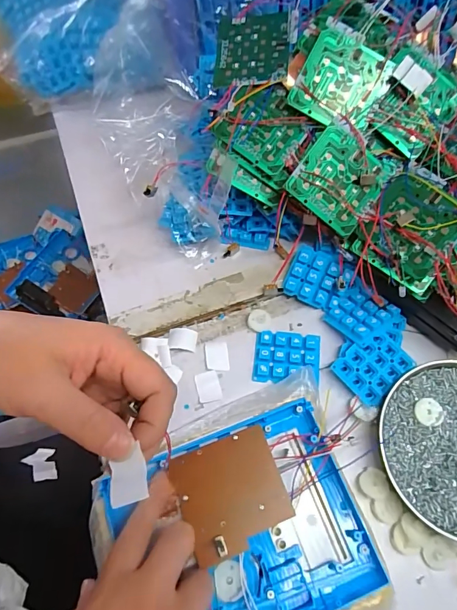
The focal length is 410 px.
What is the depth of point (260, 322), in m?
0.391
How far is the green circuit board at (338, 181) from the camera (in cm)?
35.2
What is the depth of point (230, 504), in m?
0.288
